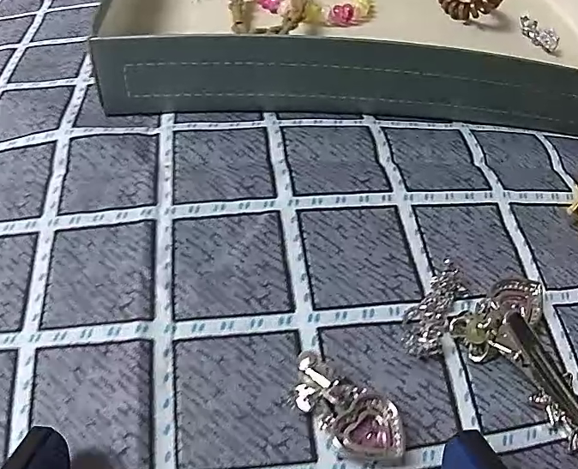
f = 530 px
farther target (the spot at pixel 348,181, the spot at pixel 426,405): The spot at pixel 348,181.
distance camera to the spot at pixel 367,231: 16.8 cm.
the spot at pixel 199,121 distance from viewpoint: 19.9 cm.
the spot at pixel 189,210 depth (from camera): 16.8 cm.
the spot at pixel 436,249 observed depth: 16.6 cm.
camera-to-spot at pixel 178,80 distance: 18.8 cm.
